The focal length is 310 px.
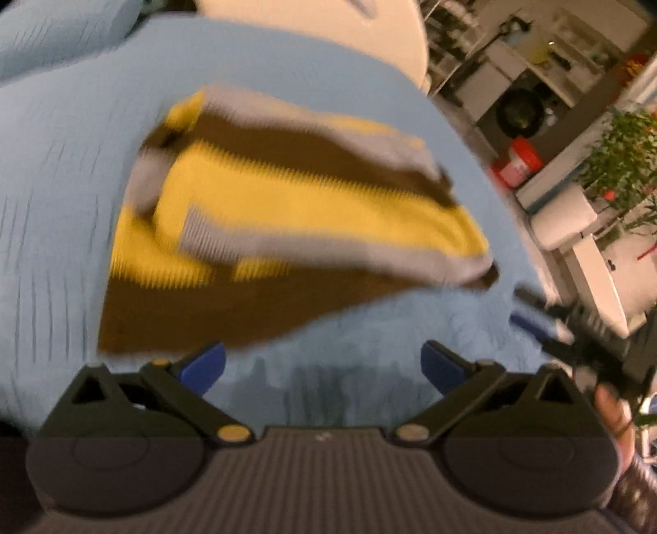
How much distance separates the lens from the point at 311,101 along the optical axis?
1.560 feet

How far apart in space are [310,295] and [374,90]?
1.970ft

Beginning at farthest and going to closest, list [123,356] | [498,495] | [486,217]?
[486,217] > [123,356] > [498,495]

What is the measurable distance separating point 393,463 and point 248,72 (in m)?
0.60

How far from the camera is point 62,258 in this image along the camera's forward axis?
19.8 centimetres

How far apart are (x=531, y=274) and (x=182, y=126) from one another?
2.156ft

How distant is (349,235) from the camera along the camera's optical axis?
31.6 centimetres

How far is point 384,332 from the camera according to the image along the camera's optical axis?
30.8 centimetres

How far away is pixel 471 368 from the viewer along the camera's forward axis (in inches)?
3.85

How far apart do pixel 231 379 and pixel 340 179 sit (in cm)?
23.8

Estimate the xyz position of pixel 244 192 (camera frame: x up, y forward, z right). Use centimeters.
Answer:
(8.8, 27.2, -7.5)

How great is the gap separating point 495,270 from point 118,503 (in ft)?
1.67

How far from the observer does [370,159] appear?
1.200ft

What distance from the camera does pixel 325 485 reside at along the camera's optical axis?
0.158ft

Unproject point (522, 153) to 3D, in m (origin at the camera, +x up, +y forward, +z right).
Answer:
(1.130, 2.068, 1.672)

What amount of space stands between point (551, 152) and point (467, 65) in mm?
1280

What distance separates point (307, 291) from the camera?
284mm

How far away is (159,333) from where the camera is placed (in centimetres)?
21.3

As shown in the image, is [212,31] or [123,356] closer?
[123,356]

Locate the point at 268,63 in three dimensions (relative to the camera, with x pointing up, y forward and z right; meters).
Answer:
(0.445, 0.497, -0.113)

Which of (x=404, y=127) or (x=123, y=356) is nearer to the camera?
(x=123, y=356)

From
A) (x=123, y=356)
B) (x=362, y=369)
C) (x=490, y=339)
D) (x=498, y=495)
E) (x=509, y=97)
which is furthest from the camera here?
(x=509, y=97)

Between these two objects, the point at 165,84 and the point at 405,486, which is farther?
the point at 165,84
